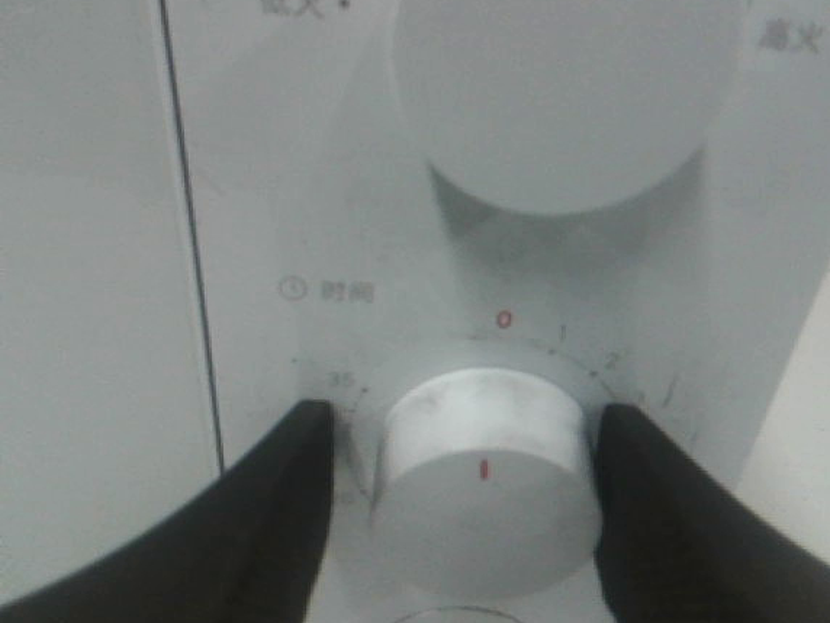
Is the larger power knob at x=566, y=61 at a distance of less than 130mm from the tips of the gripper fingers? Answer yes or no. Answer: yes
